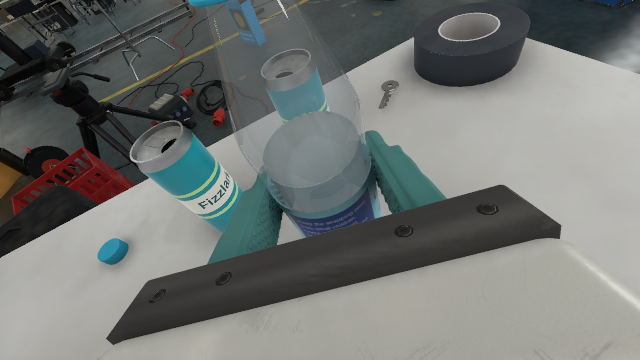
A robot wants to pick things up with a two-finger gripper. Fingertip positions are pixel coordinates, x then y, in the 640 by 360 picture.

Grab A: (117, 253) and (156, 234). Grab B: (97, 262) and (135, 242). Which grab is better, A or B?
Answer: B

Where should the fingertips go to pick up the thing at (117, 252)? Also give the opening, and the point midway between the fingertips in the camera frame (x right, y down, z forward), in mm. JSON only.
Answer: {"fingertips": [[101, 272], [130, 235]], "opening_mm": 55, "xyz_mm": [-285, 102, 369]}

